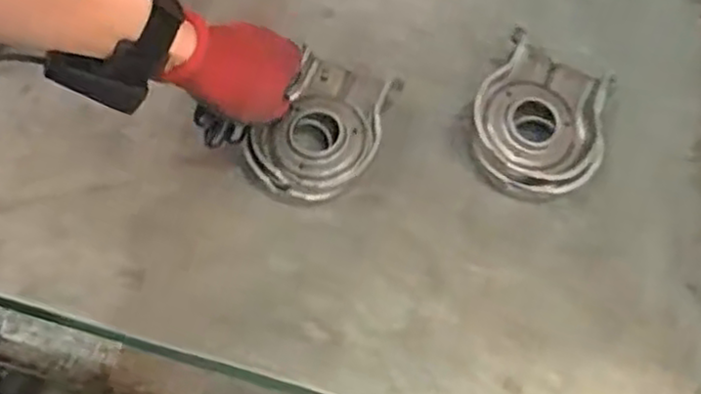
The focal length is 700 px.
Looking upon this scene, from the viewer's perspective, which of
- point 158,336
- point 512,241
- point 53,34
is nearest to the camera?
point 53,34

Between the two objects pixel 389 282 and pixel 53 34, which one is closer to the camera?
pixel 53 34

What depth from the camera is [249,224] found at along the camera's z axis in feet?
1.854

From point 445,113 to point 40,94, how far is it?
0.362 m

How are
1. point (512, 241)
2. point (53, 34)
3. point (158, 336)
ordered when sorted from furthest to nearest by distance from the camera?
point (512, 241) > point (158, 336) > point (53, 34)

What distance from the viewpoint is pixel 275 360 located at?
0.523 metres

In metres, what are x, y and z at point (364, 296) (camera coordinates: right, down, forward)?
(0.009, 0.079, 0.556)

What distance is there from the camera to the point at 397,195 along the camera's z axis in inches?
23.33

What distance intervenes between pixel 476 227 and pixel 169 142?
26.6 centimetres

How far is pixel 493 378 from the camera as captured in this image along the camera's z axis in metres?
0.533

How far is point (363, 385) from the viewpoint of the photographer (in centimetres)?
52.3

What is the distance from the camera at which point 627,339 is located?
0.550 meters

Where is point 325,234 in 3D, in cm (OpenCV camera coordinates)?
(-2.3, 3.1, 57.5)

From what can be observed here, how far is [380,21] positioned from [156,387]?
71.4cm

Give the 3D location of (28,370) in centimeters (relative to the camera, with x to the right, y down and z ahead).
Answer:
(-53.1, 28.6, 108.7)

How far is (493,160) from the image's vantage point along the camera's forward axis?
577 mm

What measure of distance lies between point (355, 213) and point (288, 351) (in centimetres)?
12.8

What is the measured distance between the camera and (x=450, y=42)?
25.97 inches

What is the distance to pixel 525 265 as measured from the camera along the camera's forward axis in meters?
0.566

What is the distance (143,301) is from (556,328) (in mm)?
316

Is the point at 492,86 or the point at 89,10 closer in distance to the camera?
the point at 89,10

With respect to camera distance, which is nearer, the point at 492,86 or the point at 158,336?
the point at 158,336

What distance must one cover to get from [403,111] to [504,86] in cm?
8.6
